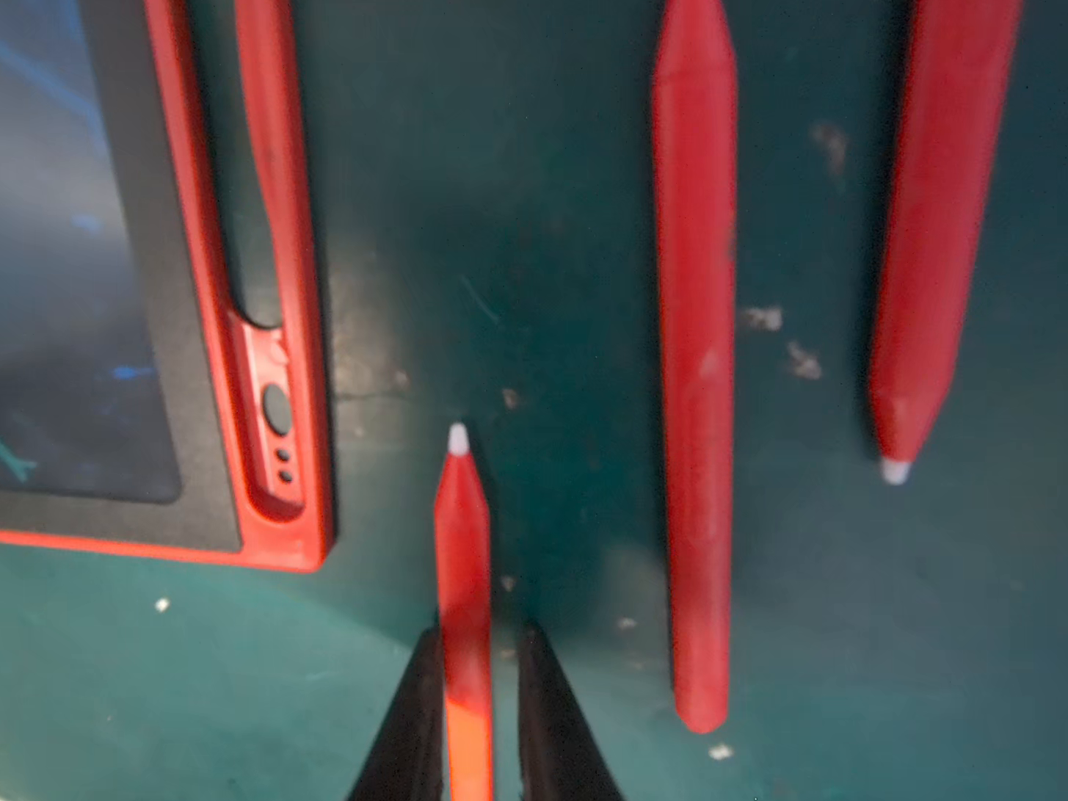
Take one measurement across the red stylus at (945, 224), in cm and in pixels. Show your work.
Actual span: about 1.1 cm
Edge pixels: (890, 216), (980, 229)
Span in pixels = sqrt((980 - 890)^2 + (229 - 216)^2) = 91 px
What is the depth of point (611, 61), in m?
0.06
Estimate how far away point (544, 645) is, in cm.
8.7
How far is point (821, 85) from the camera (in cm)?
5.9
